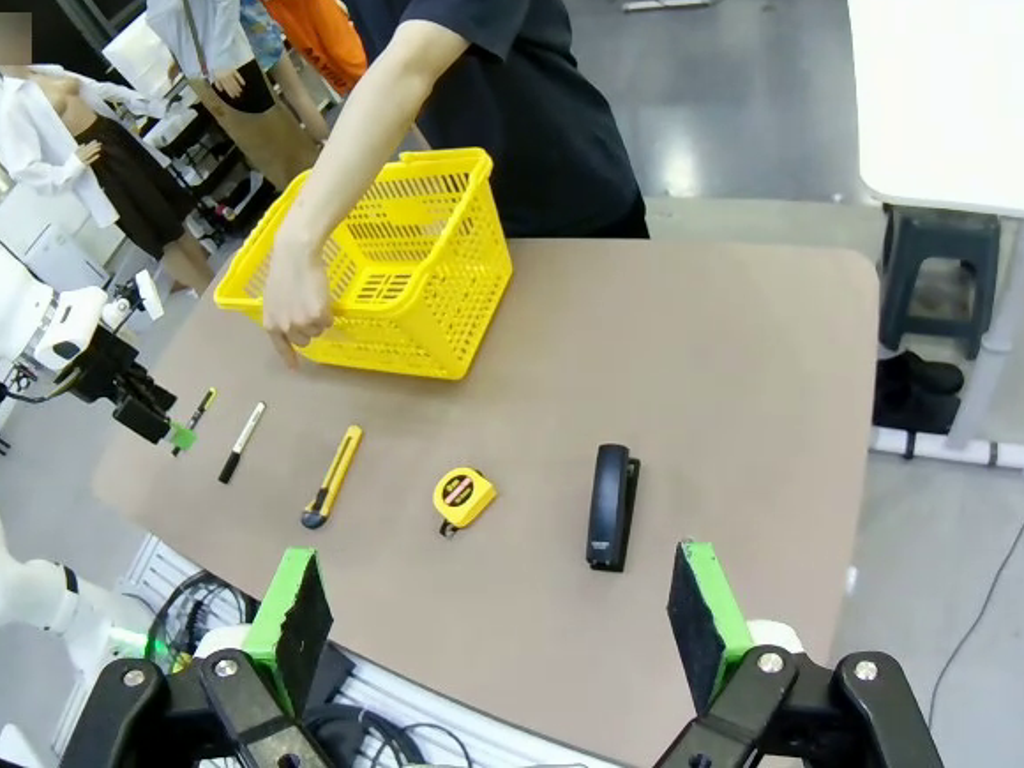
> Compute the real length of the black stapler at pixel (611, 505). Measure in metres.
0.120
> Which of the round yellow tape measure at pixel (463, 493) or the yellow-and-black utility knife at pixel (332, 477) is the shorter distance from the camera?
round yellow tape measure
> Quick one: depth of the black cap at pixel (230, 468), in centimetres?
87.5
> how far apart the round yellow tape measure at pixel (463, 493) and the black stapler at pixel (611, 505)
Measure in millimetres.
174
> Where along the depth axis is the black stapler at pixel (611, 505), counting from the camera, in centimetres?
57.5
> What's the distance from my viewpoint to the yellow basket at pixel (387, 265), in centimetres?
99.3
